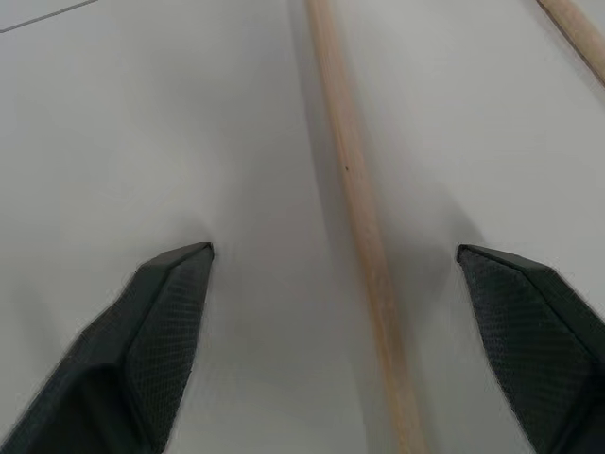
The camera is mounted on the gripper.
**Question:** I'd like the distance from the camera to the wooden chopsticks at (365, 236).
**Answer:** About 10.0 centimetres.

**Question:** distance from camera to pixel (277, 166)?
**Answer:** That's 10.5 centimetres.

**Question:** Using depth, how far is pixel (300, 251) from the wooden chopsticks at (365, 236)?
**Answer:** The distance is about 1.8 centimetres.

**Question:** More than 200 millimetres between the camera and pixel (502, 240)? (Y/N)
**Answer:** N

